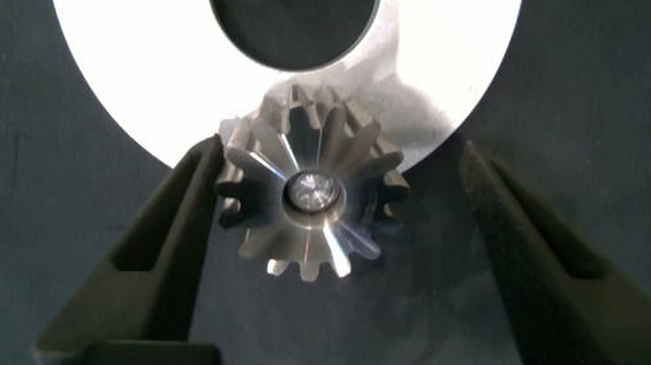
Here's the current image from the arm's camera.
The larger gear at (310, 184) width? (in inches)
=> 1.9
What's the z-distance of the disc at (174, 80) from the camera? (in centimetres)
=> 12.8
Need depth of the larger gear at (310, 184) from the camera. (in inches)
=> 4.2
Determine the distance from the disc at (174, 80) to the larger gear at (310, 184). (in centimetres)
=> 5.6
